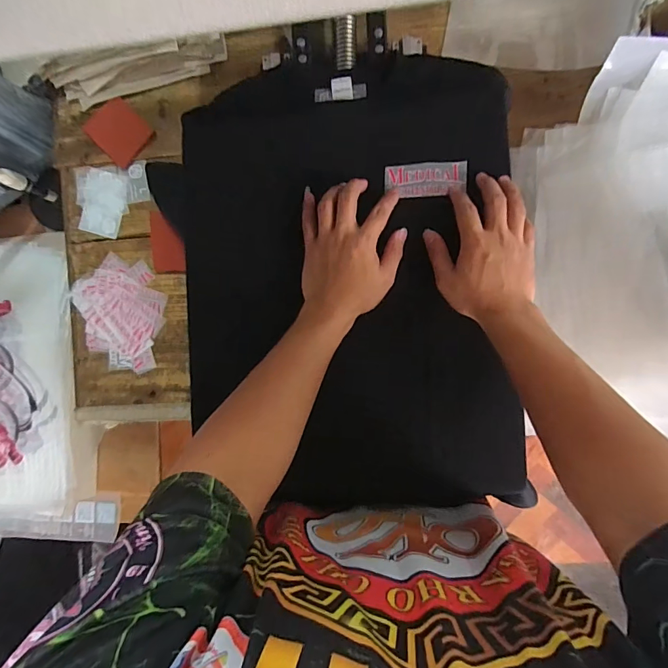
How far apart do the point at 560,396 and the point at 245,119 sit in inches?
19.45

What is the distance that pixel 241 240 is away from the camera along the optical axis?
558 mm

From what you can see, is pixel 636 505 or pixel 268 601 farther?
pixel 636 505

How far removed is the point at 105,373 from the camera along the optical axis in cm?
67.0

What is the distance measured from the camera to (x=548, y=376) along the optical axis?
36.4 centimetres

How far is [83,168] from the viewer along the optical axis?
0.654 m

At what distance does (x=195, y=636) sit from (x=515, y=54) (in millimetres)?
770

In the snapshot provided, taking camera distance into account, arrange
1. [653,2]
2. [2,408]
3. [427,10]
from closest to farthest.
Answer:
[653,2] < [427,10] < [2,408]

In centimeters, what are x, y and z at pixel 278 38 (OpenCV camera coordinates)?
(-8.7, -46.1, 64.0)

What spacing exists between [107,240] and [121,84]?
0.248 meters

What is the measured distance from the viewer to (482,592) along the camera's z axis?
286 millimetres

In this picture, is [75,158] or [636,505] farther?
[75,158]

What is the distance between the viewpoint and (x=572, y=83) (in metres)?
0.563

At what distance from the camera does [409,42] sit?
0.555 meters

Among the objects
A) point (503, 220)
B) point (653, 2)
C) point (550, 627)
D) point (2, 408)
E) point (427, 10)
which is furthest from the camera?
point (2, 408)

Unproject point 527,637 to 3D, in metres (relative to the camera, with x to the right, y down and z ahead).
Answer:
(0.107, 0.168, 0.227)

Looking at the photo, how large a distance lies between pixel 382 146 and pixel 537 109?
24.3 centimetres

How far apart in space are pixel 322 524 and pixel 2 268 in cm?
77.8

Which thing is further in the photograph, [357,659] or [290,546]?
[290,546]

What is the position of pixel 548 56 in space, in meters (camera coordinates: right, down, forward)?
(0.305, -0.394, 0.581)

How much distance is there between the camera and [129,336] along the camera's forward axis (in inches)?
25.63

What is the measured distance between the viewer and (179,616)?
0.225m

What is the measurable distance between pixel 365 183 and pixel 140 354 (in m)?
0.443
